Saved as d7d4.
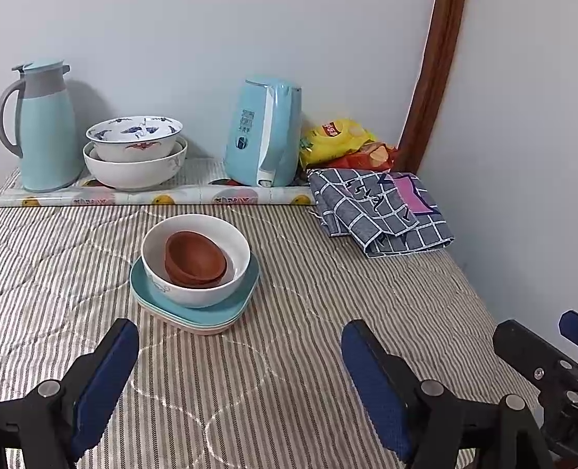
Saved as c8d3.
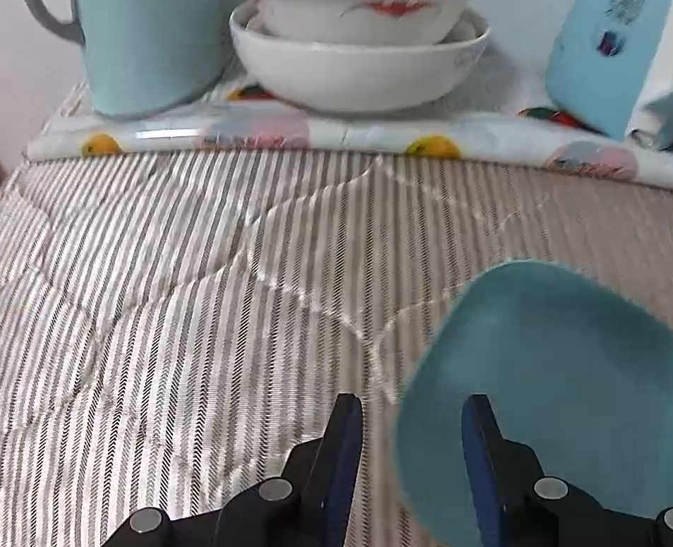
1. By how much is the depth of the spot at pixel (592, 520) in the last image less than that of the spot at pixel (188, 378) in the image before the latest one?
237 mm
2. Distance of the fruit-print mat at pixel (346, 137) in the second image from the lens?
281 mm
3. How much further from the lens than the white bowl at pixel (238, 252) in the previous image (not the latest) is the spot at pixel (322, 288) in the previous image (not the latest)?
77 mm
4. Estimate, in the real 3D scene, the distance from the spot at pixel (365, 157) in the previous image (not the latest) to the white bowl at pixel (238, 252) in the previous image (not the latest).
396 mm
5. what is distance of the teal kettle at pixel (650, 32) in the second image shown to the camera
227 mm
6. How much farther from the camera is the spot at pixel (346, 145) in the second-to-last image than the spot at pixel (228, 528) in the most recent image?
592 mm
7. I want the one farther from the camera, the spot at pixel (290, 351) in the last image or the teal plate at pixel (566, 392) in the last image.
the spot at pixel (290, 351) in the last image
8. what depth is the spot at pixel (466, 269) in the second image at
240 mm
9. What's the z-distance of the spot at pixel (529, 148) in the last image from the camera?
274 mm
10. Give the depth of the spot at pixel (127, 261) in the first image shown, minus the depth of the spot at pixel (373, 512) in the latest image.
232 mm
